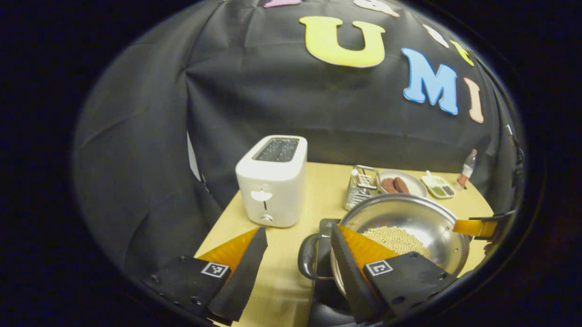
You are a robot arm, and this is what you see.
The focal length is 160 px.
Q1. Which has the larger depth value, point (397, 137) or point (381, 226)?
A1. Point (397, 137).

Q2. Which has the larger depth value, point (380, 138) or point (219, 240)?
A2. Point (380, 138).

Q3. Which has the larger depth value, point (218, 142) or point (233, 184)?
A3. Point (233, 184).

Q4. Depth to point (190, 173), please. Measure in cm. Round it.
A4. About 55 centimeters.

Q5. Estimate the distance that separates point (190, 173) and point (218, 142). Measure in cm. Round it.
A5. About 20 centimeters.

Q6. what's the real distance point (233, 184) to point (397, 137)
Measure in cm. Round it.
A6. About 79 centimeters.

